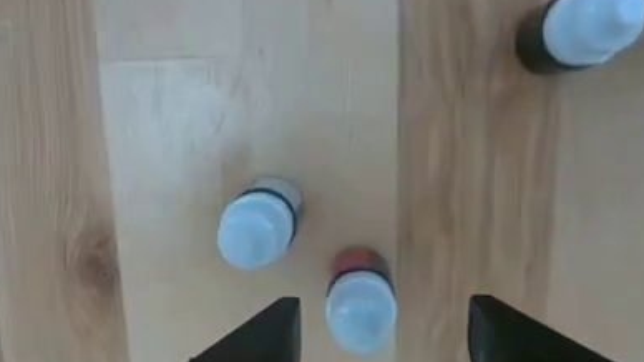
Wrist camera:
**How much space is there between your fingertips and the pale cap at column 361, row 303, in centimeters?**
Around 2.0 cm.

